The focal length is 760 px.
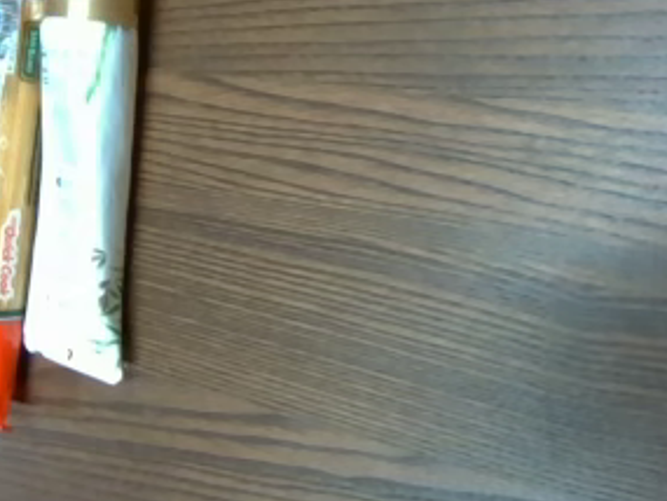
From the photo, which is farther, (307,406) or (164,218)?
(164,218)

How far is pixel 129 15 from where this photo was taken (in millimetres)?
379

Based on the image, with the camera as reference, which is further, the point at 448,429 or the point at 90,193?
the point at 90,193

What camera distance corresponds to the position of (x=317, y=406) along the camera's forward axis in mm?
374

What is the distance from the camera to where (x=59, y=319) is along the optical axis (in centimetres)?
41.0

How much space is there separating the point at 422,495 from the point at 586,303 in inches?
4.54

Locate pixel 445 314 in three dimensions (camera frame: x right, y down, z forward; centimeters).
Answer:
(5.0, 2.9, 34.6)

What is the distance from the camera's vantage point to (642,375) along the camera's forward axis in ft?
1.03

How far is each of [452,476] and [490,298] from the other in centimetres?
8.2

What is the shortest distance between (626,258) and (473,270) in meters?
0.06

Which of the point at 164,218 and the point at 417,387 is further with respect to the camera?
the point at 164,218

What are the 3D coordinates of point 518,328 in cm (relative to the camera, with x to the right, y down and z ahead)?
(8.0, 3.4, 33.4)

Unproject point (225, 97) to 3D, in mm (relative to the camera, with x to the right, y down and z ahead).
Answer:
(-56, -79, 386)

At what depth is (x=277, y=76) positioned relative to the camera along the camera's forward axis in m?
0.37

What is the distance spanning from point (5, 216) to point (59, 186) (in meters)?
0.04

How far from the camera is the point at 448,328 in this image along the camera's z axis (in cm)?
34.6

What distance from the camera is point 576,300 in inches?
12.74

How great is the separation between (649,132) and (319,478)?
21.9 centimetres

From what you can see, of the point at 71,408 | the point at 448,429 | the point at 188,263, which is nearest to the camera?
the point at 448,429

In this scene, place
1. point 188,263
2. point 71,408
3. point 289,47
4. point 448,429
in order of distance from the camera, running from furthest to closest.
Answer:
point 71,408
point 188,263
point 289,47
point 448,429

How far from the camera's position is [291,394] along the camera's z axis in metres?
0.38

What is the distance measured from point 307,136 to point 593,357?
16.4cm

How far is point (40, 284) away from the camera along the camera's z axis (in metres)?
0.41
